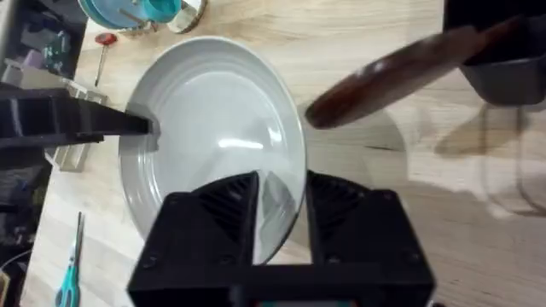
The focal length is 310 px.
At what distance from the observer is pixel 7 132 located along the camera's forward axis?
0.206m

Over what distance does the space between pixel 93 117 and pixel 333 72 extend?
266 millimetres

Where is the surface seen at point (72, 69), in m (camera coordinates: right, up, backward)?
(-1.099, 0.429, -1.672)

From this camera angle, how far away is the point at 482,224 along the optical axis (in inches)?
10.73

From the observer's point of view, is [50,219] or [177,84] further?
[50,219]

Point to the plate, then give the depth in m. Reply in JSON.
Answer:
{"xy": [214, 145], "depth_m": 0.249}

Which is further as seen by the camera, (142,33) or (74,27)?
(74,27)

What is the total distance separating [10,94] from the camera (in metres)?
0.210

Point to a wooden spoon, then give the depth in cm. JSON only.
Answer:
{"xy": [401, 72], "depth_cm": 10.4}

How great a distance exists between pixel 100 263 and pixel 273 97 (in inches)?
22.35

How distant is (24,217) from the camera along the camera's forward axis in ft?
8.926

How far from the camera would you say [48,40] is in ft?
6.383

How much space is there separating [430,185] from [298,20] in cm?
27.5

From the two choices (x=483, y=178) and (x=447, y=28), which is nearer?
(x=447, y=28)

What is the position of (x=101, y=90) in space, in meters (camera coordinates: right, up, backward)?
(-0.402, 0.134, -0.713)

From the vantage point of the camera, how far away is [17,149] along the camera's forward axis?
23.8cm

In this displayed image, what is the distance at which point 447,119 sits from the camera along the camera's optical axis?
0.994ft

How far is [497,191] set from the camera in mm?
270

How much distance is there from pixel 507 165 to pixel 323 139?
0.179m
